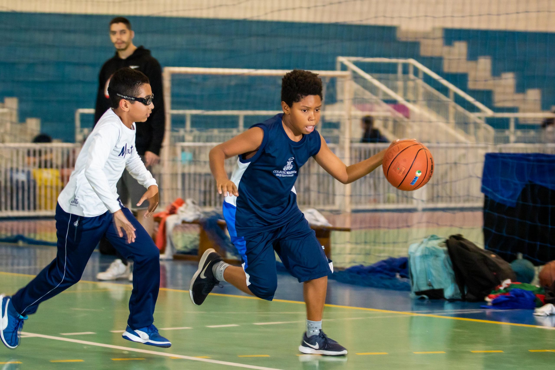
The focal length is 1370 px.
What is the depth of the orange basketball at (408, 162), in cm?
759.2
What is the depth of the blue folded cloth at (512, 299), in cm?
1006.1
